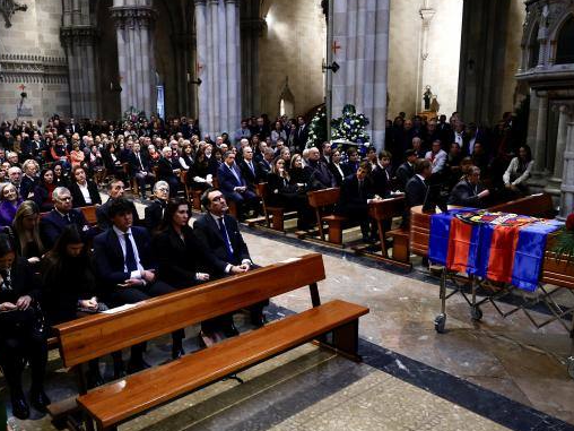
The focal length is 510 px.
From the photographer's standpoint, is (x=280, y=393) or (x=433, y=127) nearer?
(x=280, y=393)

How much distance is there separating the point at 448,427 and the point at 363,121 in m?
9.26

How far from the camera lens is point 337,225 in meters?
8.29

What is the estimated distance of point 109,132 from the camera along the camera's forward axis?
19121mm

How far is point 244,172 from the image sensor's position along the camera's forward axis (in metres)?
10.9

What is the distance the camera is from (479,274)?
15.9ft

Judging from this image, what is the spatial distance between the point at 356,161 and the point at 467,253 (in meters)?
5.54

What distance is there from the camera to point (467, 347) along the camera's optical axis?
4899mm

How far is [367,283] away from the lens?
663 cm

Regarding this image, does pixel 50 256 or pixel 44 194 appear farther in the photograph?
pixel 44 194

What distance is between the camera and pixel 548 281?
4.44 meters

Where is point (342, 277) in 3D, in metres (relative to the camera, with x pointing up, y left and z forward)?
(-0.81, -0.71, 6.83)

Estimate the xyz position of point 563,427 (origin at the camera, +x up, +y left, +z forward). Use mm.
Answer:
(-1435, -1852, 3732)

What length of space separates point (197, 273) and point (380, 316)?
202cm

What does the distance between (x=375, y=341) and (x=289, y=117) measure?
23408 mm

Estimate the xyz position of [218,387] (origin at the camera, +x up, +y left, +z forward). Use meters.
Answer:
(-1.38, 0.56, 4.06)

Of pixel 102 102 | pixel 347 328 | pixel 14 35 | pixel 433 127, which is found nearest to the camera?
pixel 347 328

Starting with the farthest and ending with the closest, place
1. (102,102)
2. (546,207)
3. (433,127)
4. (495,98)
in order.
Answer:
(102,102), (495,98), (433,127), (546,207)

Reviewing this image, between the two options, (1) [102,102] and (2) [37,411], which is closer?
(2) [37,411]

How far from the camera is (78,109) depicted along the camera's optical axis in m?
23.5

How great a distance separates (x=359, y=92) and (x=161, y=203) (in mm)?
7224

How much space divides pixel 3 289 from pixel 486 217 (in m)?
4.26

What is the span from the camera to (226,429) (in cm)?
352
